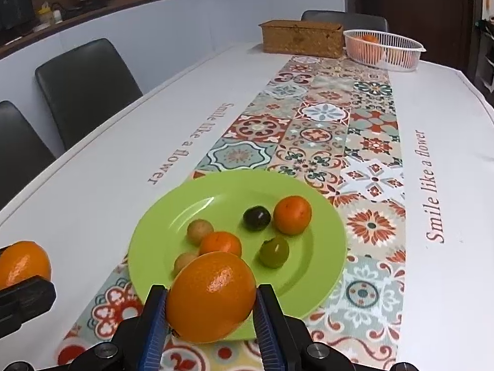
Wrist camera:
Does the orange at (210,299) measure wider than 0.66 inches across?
yep
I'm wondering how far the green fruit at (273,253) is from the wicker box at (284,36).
Roughly 32.3 inches in a straight line.
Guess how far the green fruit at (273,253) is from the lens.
10.7 inches or so.
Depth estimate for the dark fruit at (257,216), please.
12.2 inches.
